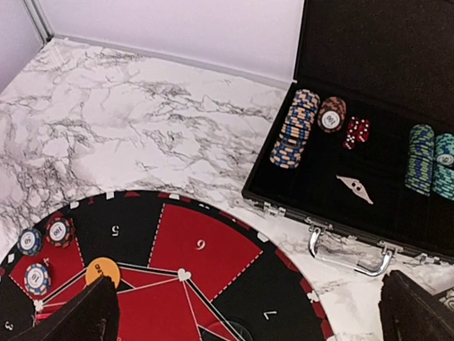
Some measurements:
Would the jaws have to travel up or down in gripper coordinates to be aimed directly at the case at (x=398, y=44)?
In the gripper's own frame, pointing straight at the case at (x=398, y=44) requires the gripper to move up.
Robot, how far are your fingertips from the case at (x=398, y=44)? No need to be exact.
The gap from the gripper tips to the case at (x=398, y=44) is around 38 cm.
